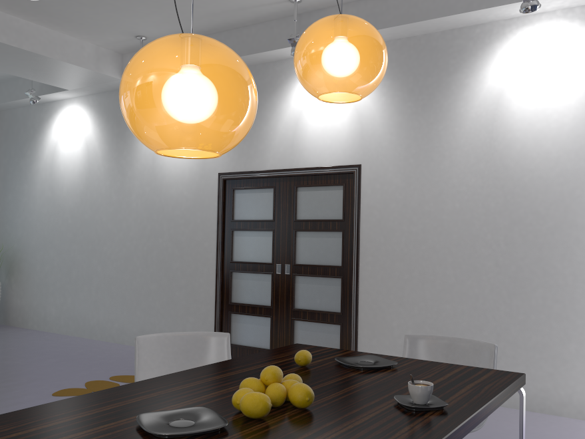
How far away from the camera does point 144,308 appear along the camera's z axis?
7113 mm

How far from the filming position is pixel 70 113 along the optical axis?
8.06 meters

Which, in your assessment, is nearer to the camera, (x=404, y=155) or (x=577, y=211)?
(x=577, y=211)

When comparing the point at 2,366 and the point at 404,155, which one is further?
the point at 2,366

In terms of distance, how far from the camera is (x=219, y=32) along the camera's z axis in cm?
625

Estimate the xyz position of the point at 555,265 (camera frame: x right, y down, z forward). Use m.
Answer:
(2.06, 0.36, 4.62)

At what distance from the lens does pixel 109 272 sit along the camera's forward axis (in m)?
7.48

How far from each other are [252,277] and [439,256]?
6.83 ft

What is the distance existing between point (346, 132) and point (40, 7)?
125 inches

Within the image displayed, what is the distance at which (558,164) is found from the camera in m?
4.64

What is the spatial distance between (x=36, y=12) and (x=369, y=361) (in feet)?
16.6

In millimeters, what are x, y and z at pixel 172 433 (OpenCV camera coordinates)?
(-312, 554, 1522)

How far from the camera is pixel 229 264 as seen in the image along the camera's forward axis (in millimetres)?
6448

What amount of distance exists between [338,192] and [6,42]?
3586 mm

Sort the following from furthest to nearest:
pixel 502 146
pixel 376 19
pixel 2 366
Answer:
pixel 2 366, pixel 376 19, pixel 502 146

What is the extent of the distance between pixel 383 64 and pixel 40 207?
729cm

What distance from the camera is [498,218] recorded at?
4.88m

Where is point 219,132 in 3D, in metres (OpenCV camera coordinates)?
(-0.18, -0.21, 1.46)

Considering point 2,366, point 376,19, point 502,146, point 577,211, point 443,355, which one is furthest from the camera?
point 2,366

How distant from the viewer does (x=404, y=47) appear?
5.41 metres

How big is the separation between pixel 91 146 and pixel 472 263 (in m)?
5.20

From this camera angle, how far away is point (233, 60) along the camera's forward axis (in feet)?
4.82
